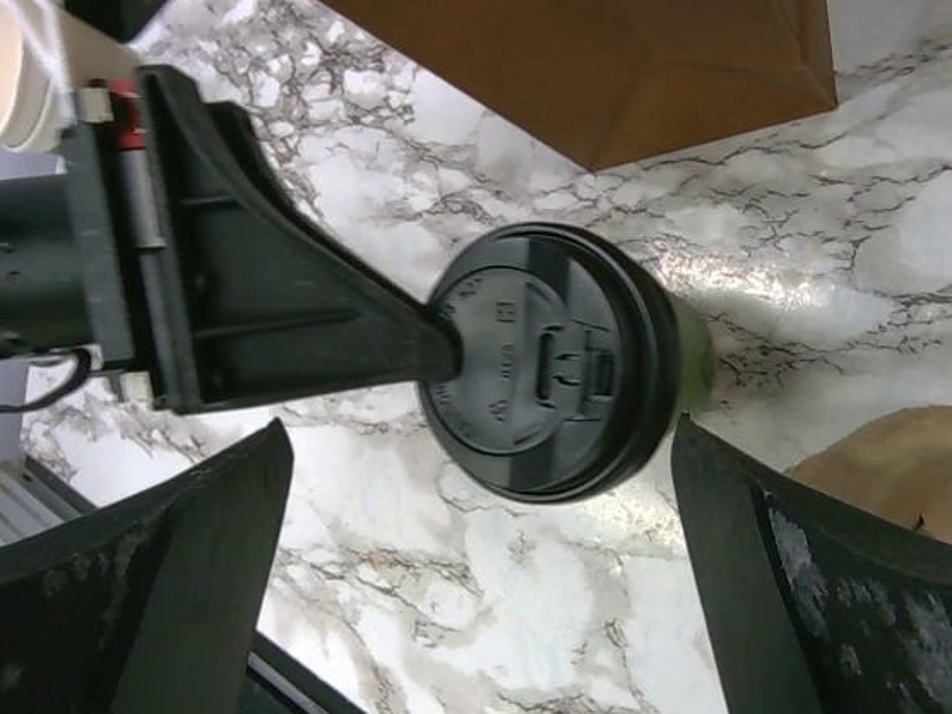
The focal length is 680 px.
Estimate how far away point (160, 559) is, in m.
0.094
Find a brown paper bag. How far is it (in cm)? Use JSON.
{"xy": [629, 52], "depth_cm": 22.4}
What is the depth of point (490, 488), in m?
0.216
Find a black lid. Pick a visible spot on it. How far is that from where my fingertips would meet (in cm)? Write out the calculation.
Where the fingertips would meet: pixel (478, 445), depth ≈ 14.9 cm
Black lid: pixel (557, 408), depth ≈ 19.5 cm
Forward = object depth − fingertip depth = 19.5 − 14.9 = 4.6 cm
Right of the fingertips ≈ 2.1 cm
Down from the fingertips ≈ -0.5 cm
Straight-line distance = √(forward² + right² + down²) = √(4.6² + 2.1² + (-0.5)²) = 5.1 cm
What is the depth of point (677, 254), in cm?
30.5
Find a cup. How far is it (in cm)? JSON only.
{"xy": [9, 100], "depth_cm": 41.6}
